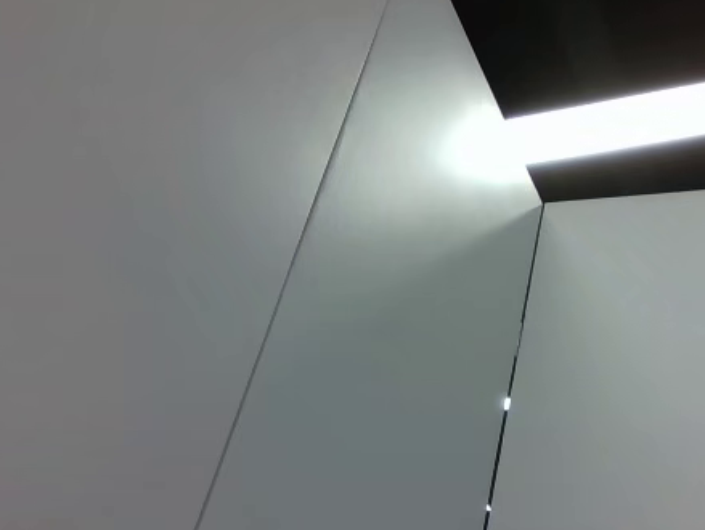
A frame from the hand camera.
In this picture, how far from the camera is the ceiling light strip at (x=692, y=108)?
Approximately 2547 millimeters
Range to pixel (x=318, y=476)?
Approximately 697 millimeters
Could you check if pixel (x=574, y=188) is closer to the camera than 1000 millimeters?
No
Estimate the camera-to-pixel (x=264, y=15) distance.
Approximately 677 millimeters
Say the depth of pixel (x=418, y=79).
Approximately 905 millimeters
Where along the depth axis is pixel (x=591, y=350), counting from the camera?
Approximately 1061 millimeters
